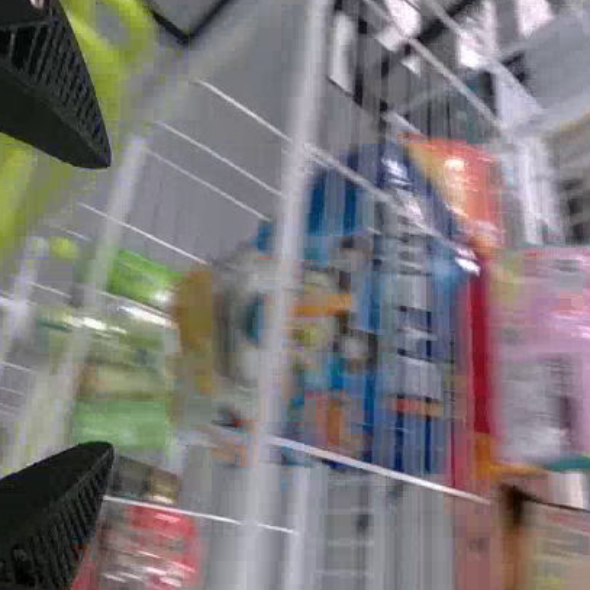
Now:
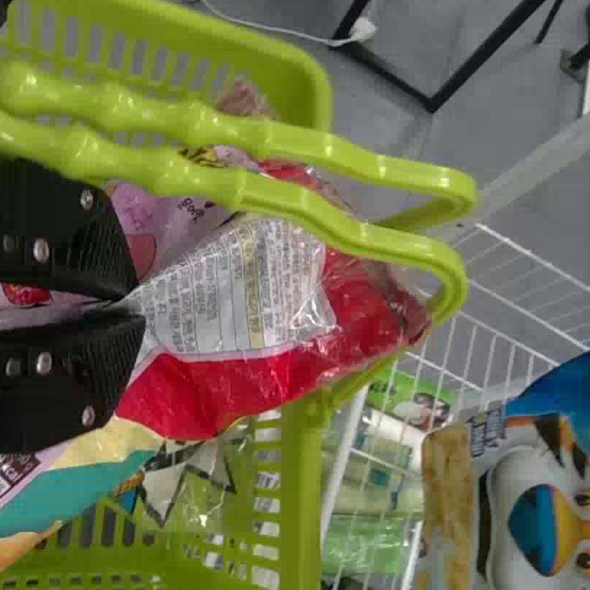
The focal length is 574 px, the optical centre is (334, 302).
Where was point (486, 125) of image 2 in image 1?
[240, 68]
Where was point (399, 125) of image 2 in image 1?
[152, 57]
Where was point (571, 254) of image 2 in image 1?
hidden
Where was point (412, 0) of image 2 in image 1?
out of view
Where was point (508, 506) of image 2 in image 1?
[240, 312]
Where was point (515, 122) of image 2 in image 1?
[267, 68]
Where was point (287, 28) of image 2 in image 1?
out of view
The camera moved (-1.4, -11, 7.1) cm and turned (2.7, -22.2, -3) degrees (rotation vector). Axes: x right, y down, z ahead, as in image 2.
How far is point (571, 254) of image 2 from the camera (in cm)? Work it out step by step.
In image 1: hidden, so can't triangulate
Estimated depth ≈ 169.8 cm
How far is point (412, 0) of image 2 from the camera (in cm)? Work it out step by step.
In image 1: out of view, so can't triangulate
Estimated depth ≈ 176.2 cm
